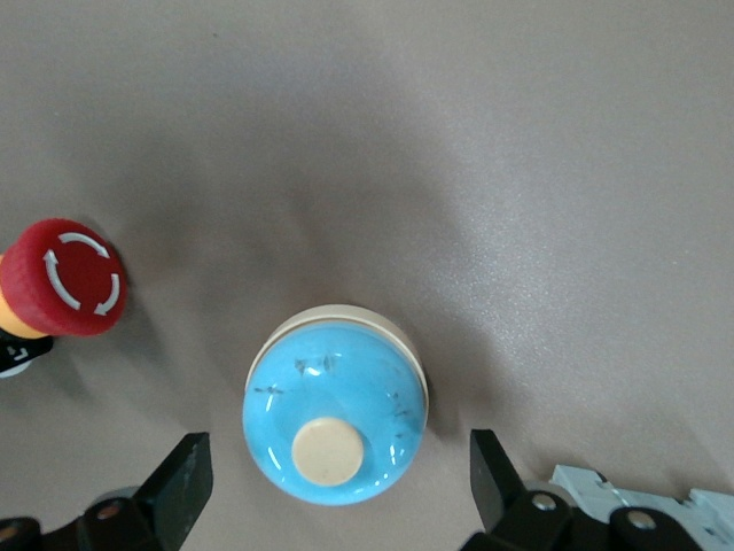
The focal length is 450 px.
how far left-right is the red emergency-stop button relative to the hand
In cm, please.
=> Left 7.9 centimeters
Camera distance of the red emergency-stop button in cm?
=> 12.9 centimeters
